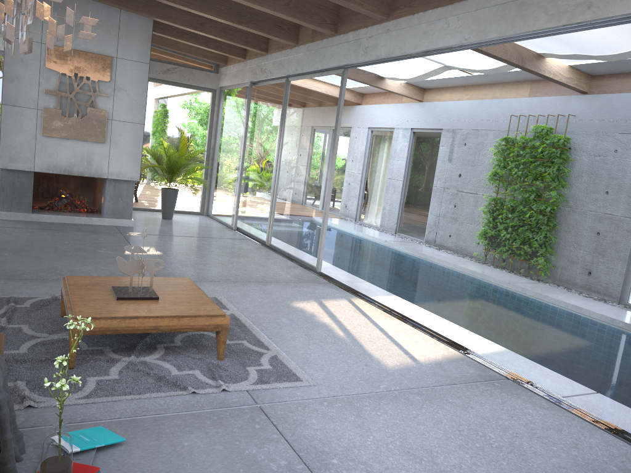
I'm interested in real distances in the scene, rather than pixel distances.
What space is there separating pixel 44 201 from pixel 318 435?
875 cm

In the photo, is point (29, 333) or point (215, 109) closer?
point (29, 333)

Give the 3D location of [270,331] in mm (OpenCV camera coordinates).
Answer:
(-389, 828, 4753)

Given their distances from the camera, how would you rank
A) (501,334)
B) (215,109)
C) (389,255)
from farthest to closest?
(215,109), (389,255), (501,334)

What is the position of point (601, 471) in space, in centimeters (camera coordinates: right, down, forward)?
(162, 133, 310)

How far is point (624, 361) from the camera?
215 inches

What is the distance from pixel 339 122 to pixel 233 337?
372cm

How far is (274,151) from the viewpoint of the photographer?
9.03 metres

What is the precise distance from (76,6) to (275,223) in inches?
175

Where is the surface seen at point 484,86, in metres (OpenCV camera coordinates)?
(3.31, -2.94, 10.72)

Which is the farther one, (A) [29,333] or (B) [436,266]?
(B) [436,266]

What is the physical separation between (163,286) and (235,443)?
6.11ft

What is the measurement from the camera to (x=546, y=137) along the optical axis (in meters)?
9.00

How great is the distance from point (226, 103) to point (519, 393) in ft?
28.6

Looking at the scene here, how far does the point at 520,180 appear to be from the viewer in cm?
948

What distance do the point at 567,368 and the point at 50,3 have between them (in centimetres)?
835

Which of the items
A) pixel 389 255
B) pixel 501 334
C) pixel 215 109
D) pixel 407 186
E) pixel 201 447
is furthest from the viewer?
pixel 407 186

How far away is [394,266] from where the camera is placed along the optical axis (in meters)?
9.07

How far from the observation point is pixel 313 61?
7618mm

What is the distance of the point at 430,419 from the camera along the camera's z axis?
347 centimetres

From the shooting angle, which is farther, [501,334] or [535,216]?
[535,216]

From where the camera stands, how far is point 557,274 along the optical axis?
891 cm

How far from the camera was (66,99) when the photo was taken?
27.4 feet
